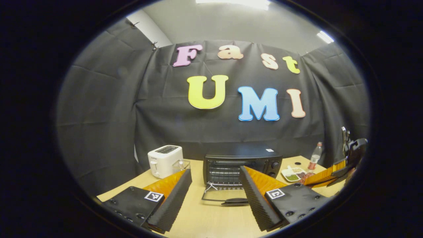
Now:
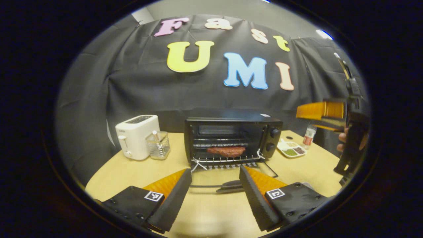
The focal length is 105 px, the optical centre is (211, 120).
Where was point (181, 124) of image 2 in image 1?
[201, 155]
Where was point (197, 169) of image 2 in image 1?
[210, 189]
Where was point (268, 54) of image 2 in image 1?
[279, 81]
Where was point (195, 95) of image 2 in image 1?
[213, 129]
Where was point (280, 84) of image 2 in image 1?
[291, 113]
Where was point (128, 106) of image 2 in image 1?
[154, 133]
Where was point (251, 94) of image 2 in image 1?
[264, 126]
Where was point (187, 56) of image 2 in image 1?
[206, 93]
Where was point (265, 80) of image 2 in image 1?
[277, 111]
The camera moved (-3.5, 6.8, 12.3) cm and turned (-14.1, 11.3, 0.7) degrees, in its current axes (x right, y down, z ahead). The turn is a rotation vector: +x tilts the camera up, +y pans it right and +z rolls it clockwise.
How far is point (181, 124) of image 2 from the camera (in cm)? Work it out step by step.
Match in image 1: (201, 155)
Lens distortion: too large to triangulate
Depth ≈ 71.9 cm
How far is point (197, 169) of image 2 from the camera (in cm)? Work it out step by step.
Match in image 1: (210, 189)
Lens distortion: too large to triangulate
Depth ≈ 35.5 cm
